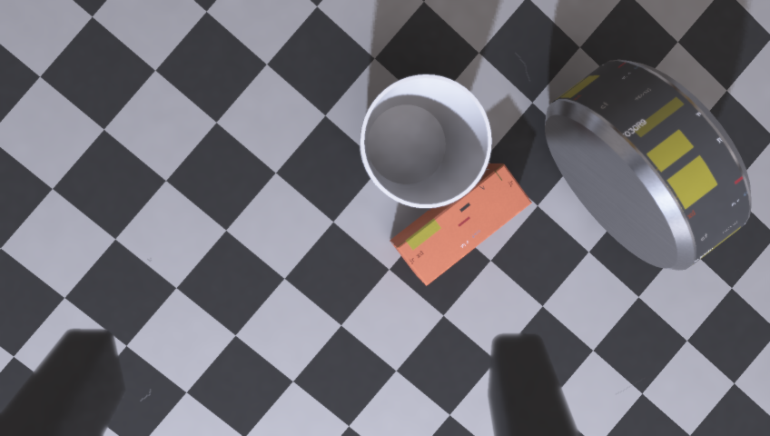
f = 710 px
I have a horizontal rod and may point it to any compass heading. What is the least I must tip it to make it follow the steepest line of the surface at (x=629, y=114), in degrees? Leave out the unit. 41
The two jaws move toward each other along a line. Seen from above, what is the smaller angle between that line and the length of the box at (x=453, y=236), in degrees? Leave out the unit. 38
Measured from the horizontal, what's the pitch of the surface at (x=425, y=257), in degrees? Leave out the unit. 0
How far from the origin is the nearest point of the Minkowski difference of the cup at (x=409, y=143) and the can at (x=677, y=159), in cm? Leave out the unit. 3.0
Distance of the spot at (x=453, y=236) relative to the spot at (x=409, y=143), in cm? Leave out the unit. 4.8
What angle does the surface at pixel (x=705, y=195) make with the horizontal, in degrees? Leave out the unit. 15
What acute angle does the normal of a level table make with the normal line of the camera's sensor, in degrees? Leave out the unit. 8
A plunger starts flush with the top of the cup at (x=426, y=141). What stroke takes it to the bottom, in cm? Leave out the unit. 5.1
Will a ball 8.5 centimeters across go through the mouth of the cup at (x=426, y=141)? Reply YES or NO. NO
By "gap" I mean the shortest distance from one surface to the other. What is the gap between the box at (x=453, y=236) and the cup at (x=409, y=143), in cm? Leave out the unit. 0.7
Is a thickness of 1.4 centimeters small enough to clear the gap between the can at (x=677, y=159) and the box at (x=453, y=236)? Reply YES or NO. YES
